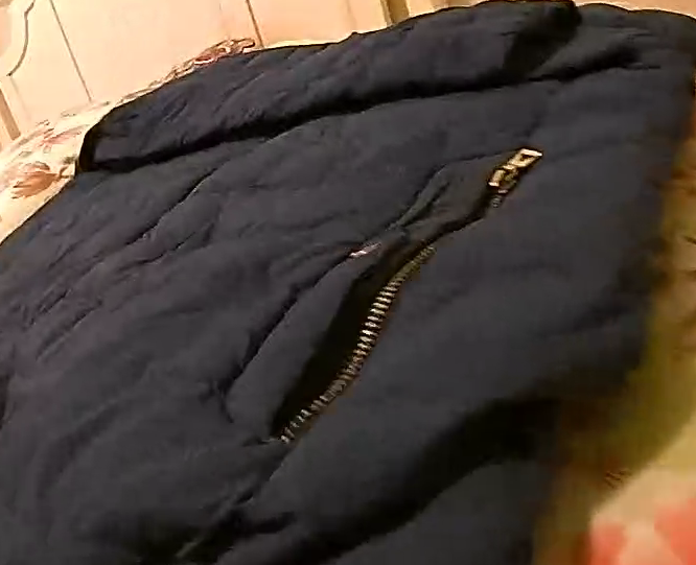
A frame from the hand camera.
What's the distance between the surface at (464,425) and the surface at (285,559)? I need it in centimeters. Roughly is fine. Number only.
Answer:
5
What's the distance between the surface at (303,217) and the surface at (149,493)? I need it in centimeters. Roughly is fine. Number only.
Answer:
15
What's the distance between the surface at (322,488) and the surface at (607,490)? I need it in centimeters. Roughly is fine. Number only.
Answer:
7
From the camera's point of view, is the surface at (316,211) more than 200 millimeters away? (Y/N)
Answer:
Y
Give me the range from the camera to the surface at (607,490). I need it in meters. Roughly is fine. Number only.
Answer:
0.13
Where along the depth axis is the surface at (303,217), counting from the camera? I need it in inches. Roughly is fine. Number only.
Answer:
11
